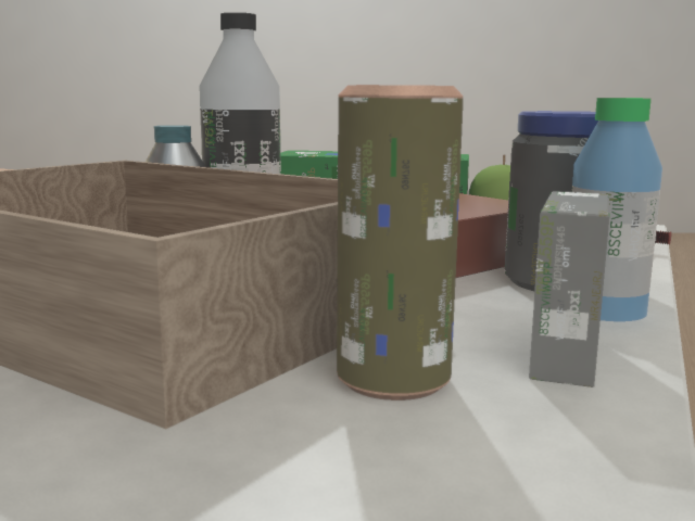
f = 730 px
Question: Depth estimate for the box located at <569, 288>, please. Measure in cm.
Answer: 32.9cm.

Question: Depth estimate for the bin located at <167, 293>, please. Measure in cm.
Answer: 28.2cm.

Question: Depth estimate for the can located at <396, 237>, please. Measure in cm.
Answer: 29.9cm.

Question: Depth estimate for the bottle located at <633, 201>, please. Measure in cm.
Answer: 41.7cm.

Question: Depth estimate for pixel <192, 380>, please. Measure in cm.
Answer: 29.9cm.

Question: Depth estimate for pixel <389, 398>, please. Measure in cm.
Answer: 31.9cm.

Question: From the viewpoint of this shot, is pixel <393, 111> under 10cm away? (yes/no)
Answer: No.

